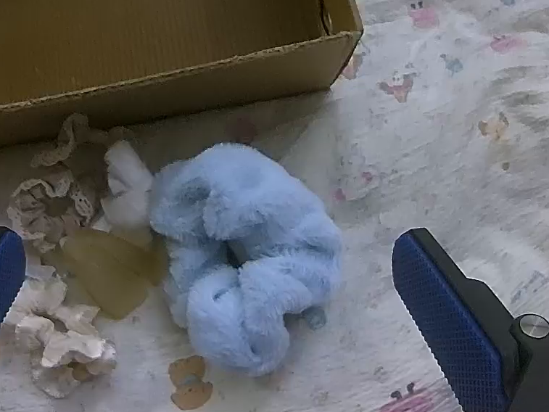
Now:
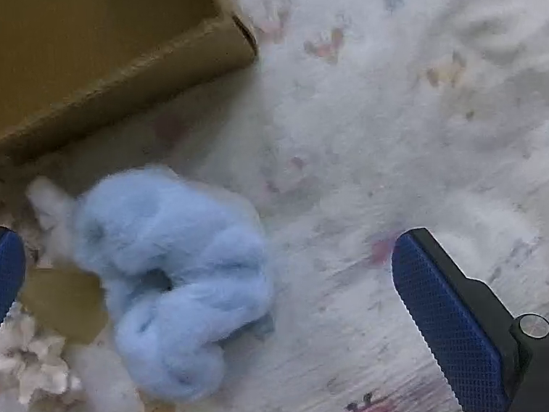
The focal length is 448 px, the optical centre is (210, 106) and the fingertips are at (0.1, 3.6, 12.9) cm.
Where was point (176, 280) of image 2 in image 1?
[259, 253]
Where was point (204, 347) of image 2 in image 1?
[284, 317]
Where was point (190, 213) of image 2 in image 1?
[288, 191]
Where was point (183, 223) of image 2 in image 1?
[282, 198]
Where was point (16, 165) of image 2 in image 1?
[89, 128]
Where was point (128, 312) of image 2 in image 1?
[199, 280]
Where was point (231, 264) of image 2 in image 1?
[314, 245]
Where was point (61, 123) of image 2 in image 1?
[152, 95]
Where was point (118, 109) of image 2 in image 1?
[197, 103]
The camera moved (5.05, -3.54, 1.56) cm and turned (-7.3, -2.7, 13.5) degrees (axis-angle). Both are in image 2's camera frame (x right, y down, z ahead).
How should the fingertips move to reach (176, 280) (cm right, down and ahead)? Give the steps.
Match in image 1: (259, 253)
Lens distortion: small
Corrected for the turn = (259, 253) rotated by (7.3, 2.7, -13.5) degrees = (304, 176)
Parallax in x = 304 − 176 = 128 px
Pixels from centre = 304 − 210 = 94 px
Depth = (focal length × move right − pixels from centre × move ahead) ÷ parallax = (448 × 5.05 − 94 × 1.56) ÷ 128 = (2262.4 − 146.64) ÷ 128 = 2115.76 ÷ 128 = 16.5 cm
Right of the camera ≈ -1.4 cm
Down from the camera ≈ 6.8 cm
Offset = (right, down, depth) − fingertips = (-1.4, 6.8, 16.5) − (0.1, 3.6, 12.9) = (-1.5, 3.2, 3.6) cm
Between the fingers? no
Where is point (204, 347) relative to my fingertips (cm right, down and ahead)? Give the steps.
Match in image 1: (284, 317)
Lens distortion: too large to triangulate
Depth ≈ 14.1 cm
Right of the camera ≈ -0.2 cm
Down from the camera ≈ 8.4 cm
Offset = (right, down, depth) − fingertips = (-0.2, 8.4, 14.1) − (0.1, 3.6, 12.9) = (-0.3, 4.8, 1.2) cm
Between the fingers? no
